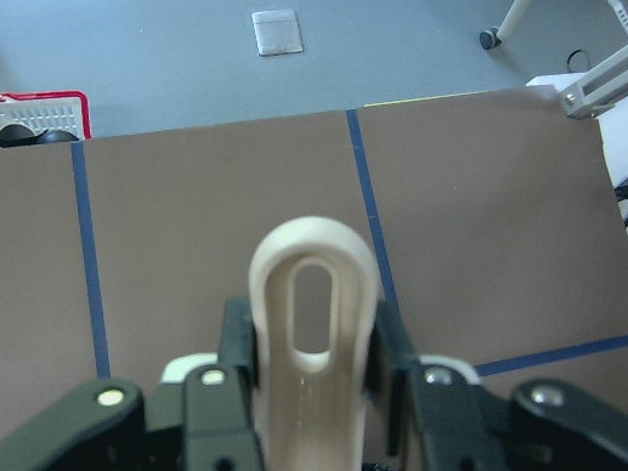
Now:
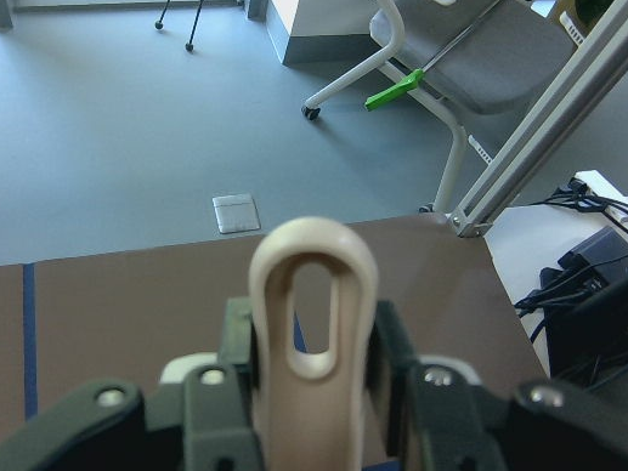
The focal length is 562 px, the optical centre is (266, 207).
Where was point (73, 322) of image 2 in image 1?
[131, 211]
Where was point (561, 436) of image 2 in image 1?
on the gripper
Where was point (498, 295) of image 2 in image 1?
[603, 189]
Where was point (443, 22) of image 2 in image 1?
out of view
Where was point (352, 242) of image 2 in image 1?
moved
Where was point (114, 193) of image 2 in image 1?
[143, 4]
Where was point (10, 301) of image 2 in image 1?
[59, 187]
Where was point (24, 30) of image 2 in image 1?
out of view
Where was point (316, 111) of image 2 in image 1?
out of view
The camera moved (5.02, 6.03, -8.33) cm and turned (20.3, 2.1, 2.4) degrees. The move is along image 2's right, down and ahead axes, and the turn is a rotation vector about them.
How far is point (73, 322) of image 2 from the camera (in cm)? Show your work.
Match in image 1: (131, 211)
Lens distortion: small
With the camera's turn undone = (131, 211) rotated by (-20.3, -2.1, -2.4) degrees = (103, 427)
Disparity in y = 427 - 322 = 105 px
Pixels from centre = 427 - 207 = 220 px
Depth = (focal length * move down - pixels from centre * move ahead) / disparity = (562 * 6.03 - 220 * (-8.33)) / 105 = (3388.86 - (-1832.6)) / 105 = 5221.46 / 105 = 49.7 cm
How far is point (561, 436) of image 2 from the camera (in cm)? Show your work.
Match in image 1: it moves with the camera, so can't triangulate
Estimated depth ≈ 9.7 cm
